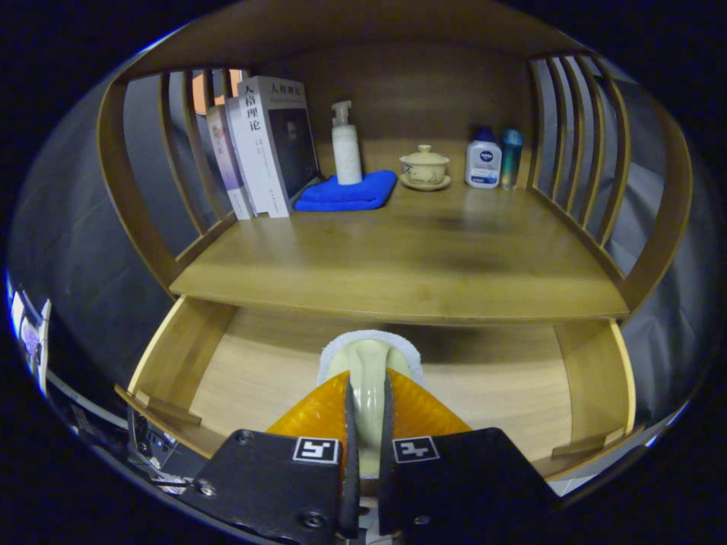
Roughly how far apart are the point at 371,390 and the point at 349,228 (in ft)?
0.738

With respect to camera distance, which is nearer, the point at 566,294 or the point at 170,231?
the point at 566,294

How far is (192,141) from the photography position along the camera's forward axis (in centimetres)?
22.9

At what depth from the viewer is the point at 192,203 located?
269 mm

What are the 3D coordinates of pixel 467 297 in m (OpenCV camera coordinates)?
(0.082, 0.022, 0.179)

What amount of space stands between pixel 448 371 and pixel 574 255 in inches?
8.42

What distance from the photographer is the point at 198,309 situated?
271mm

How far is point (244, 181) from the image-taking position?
1.051 feet

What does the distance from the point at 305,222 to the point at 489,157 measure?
1.083ft

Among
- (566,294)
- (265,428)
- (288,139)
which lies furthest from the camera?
(288,139)

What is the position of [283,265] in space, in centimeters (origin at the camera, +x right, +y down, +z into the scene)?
(-8.4, -0.9, 24.6)

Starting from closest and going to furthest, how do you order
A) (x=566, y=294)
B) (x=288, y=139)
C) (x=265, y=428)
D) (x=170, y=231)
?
(x=566, y=294) < (x=265, y=428) < (x=170, y=231) < (x=288, y=139)

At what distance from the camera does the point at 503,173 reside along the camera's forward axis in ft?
1.177

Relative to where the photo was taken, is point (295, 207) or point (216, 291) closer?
point (216, 291)

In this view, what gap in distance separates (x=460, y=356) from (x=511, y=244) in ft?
0.518

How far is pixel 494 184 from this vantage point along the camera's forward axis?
1.205 ft

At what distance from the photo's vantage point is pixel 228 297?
214 mm

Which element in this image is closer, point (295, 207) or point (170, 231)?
point (170, 231)

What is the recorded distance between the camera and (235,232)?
336mm

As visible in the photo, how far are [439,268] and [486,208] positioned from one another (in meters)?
0.179

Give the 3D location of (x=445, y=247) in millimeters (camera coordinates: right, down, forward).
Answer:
(83, -29, 238)

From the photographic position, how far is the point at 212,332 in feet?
0.968

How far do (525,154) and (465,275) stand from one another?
0.363 metres
